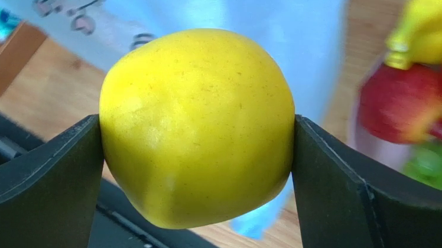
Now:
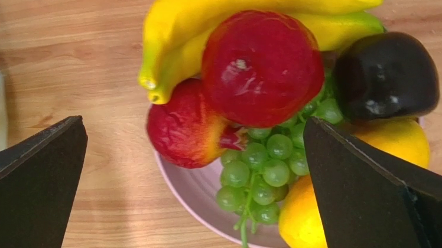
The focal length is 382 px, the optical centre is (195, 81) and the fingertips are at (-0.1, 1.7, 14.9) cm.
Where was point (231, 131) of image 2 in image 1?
out of view
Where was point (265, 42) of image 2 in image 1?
out of view
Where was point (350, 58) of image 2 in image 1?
out of view
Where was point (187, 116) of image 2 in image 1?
[415, 89]
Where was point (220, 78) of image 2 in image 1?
out of view
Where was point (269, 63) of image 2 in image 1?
out of view
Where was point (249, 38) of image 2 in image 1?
out of view
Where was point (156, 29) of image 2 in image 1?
[424, 6]
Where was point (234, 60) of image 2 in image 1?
out of view
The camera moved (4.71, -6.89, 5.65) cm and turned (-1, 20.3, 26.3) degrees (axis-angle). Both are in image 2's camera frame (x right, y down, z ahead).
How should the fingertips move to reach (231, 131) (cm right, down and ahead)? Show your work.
Match in image 1: out of view, so can't triangulate
Estimated depth ≈ 25.7 cm
Right of the camera = (x - centre x) × depth / focal length = (231 - 195) × 25.7 / 382 = 2.4 cm
Down from the camera = (y - centre y) × depth / focal length = (131 - 81) × 25.7 / 382 = 3.4 cm
Offset = (right, down, depth) - fingertips = (2.4, 3.4, 25.7) - (-0.1, 1.7, 14.9) = (2.5, 1.7, 10.8) cm
Between the fingers? no
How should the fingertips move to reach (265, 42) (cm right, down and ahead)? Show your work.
Match in image 1: out of view, so can't triangulate
Estimated depth ≈ 21.2 cm
Right of the camera = (x - centre x) × depth / focal length = (265 - 195) × 21.2 / 382 = 3.9 cm
Down from the camera = (y - centre y) × depth / focal length = (42 - 81) × 21.2 / 382 = -2.2 cm
Offset = (right, down, depth) - fingertips = (3.9, -2.2, 21.2) - (-0.1, 1.7, 14.9) = (4.0, -3.9, 6.3) cm
Between the fingers? no
